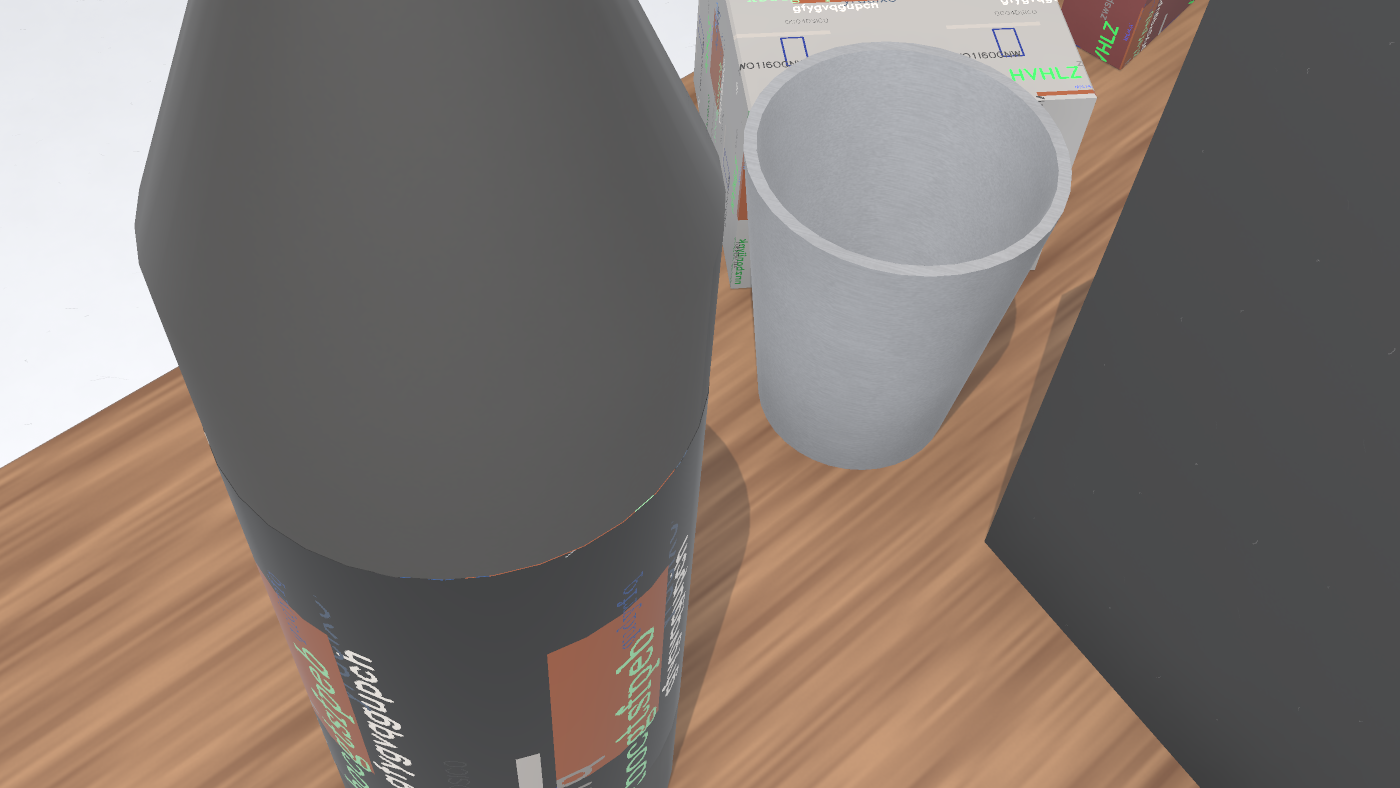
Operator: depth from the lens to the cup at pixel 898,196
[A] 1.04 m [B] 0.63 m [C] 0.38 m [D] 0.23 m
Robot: C
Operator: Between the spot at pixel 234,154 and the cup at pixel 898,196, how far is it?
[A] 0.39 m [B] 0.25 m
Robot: B
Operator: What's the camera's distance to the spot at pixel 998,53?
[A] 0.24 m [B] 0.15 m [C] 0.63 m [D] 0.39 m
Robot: D
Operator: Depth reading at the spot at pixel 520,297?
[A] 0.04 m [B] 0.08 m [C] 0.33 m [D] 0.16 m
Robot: D
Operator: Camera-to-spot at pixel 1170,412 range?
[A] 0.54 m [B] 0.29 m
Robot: B
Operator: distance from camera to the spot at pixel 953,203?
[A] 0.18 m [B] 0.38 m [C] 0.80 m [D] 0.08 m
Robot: B
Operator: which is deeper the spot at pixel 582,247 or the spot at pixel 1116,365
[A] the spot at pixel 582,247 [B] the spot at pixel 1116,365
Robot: B
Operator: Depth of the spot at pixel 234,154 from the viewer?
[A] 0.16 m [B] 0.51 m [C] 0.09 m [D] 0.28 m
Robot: A
